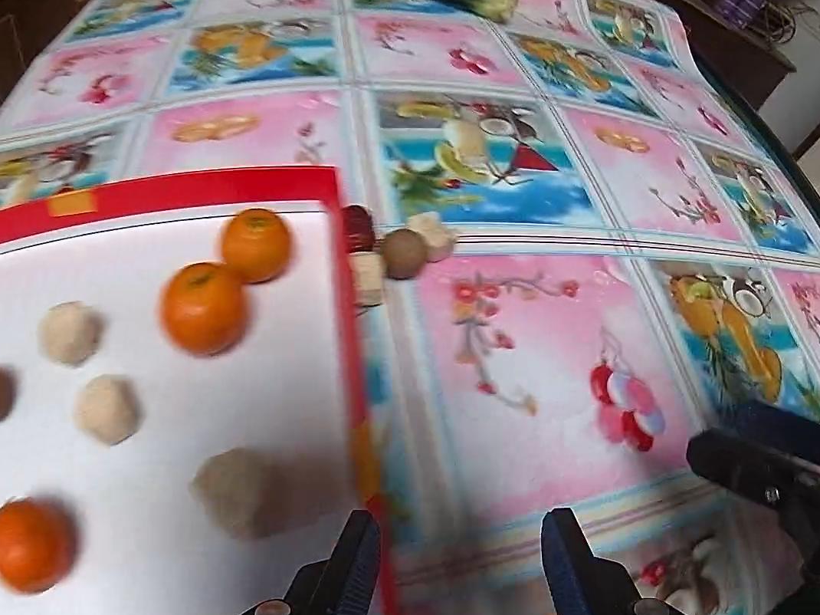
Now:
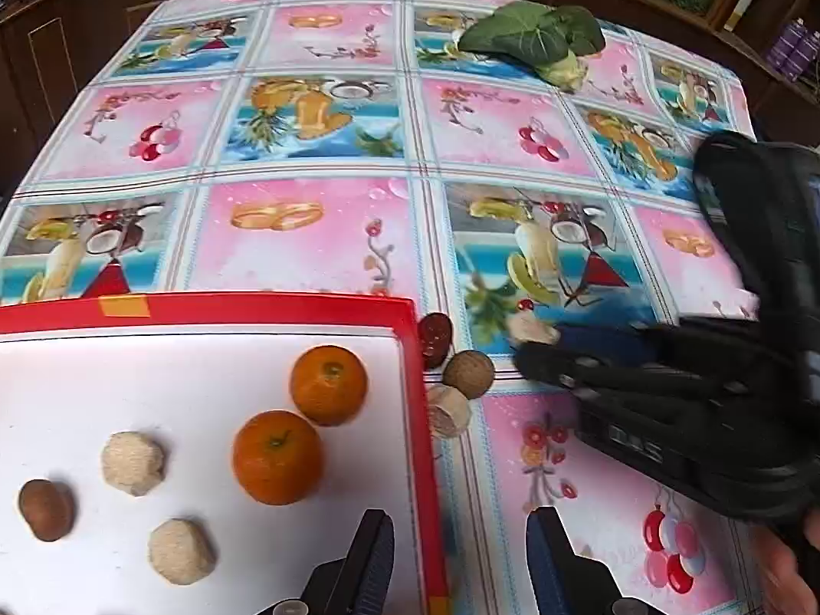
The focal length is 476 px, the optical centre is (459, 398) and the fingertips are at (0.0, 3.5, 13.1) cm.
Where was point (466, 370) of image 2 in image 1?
[395, 244]
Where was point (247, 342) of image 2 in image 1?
[182, 226]
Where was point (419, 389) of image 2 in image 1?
[342, 240]
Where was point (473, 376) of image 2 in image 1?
[403, 247]
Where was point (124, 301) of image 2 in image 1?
[72, 198]
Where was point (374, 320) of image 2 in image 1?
[299, 187]
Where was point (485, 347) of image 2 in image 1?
[414, 218]
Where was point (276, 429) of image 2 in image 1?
[198, 273]
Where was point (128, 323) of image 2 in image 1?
[74, 221]
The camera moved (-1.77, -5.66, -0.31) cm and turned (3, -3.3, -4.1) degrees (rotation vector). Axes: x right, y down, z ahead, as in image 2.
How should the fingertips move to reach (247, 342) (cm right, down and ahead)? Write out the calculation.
Same point in image 1: (182, 226)
Lens distortion: too large to triangulate
Estimated depth ≈ 21.0 cm
Right of the camera ≈ -10.1 cm
Down from the camera ≈ -2.7 cm
From the fingertips = (right, down, depth) − fingertips = (-10.1, -2.7, 21.0) − (0.0, 3.5, 13.1) = (-10.1, -6.2, 7.9) cm
Would closing now pinch that exact spot? no
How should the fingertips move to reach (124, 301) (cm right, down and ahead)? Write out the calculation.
Same point in image 1: (72, 198)
Lens distortion: too large to triangulate
Estimated depth ≈ 17.5 cm
Right of the camera ≈ -15.3 cm
Down from the camera ≈ -4.5 cm
From the fingertips = (right, down, depth) − fingertips = (-15.3, -4.5, 17.5) − (0.0, 3.5, 13.1) = (-15.3, -8.0, 4.4) cm
Would closing now pinch that exact spot? no
